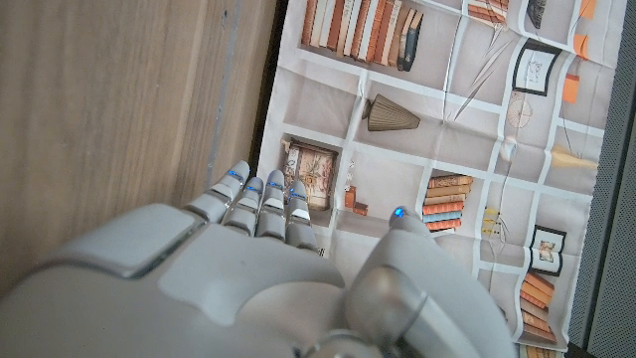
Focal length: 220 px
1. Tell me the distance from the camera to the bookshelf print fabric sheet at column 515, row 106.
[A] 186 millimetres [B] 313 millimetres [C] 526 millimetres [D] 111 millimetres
C
